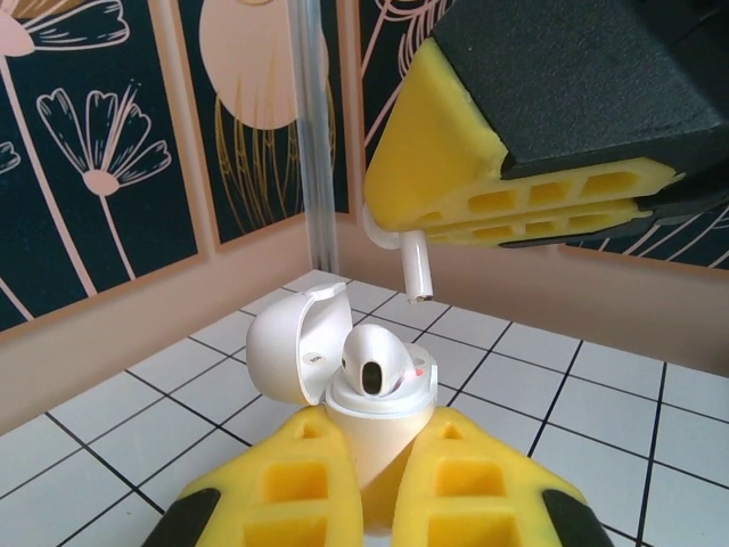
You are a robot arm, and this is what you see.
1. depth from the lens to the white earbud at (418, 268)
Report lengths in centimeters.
11.1
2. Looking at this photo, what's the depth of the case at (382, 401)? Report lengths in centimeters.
7.9
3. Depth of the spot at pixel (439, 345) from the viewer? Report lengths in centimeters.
63.4
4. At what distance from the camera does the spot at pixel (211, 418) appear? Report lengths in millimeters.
515
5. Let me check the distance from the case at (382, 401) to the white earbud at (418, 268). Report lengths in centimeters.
4.1
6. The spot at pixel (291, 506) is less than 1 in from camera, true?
no
